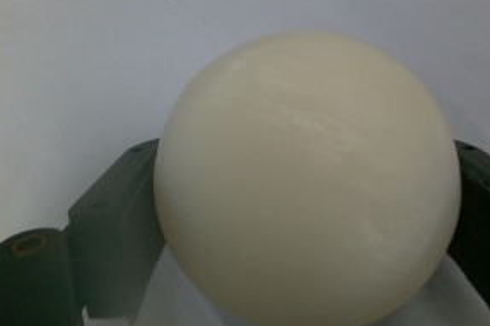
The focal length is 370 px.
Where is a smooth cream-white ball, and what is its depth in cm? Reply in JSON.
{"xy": [308, 185], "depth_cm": 6.6}
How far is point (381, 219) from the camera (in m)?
0.067
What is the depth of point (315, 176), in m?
0.066
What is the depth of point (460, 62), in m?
0.115
